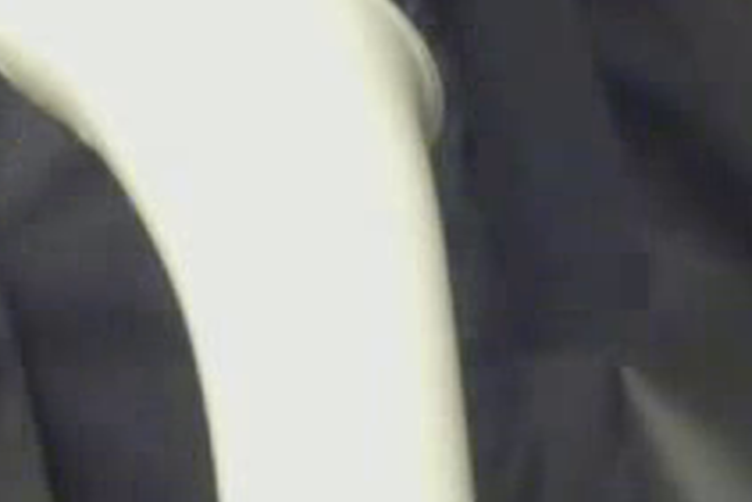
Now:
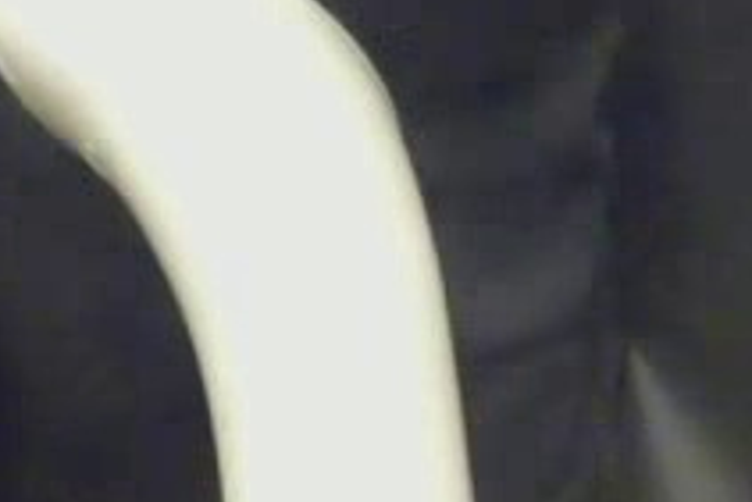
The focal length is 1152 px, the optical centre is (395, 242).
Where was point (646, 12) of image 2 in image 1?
[488, 110]
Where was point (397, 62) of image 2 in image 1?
hidden
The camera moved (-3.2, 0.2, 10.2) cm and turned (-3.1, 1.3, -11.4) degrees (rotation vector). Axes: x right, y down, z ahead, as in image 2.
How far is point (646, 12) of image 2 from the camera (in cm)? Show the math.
Match in image 1: (488, 110)
Lens distortion: too large to triangulate
Depth ≈ 29.8 cm
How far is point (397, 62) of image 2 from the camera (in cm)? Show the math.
Match in image 1: hidden, so can't triangulate
Depth ≈ 26.1 cm
